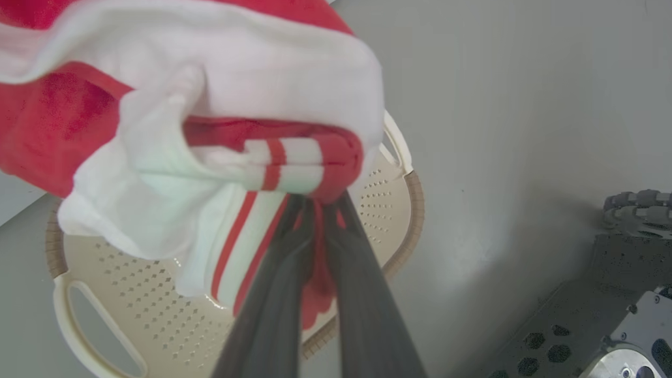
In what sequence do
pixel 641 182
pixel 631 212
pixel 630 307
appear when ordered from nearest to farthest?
pixel 630 307 → pixel 631 212 → pixel 641 182

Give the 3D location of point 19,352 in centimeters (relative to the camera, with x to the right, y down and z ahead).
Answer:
(-40.1, 20.9, 39.3)

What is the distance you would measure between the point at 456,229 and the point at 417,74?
0.23 m

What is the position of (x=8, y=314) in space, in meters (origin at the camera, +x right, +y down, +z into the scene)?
(-0.416, 0.161, 0.392)

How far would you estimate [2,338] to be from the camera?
39.0 centimetres

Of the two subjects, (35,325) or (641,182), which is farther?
(641,182)

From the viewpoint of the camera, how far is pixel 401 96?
0.47 m

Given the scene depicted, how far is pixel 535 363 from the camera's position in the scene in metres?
0.37

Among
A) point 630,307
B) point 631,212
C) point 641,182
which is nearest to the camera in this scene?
point 630,307

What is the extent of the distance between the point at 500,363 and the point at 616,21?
0.56 meters

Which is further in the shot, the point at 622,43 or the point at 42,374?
the point at 622,43

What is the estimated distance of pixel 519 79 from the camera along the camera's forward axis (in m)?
0.49

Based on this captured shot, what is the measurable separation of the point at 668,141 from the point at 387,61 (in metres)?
0.48

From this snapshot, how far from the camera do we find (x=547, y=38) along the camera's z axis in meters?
0.50

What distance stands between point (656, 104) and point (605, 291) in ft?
1.16

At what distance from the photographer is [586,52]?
500mm

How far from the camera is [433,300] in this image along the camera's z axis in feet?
1.51

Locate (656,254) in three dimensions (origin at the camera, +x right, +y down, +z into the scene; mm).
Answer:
(365, 75, 367)

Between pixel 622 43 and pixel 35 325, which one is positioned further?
pixel 622 43

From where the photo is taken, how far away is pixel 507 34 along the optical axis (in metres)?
0.49

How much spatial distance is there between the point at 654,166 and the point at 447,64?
1.223 ft

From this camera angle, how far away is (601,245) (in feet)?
1.45

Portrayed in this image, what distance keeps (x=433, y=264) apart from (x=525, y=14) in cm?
41.8
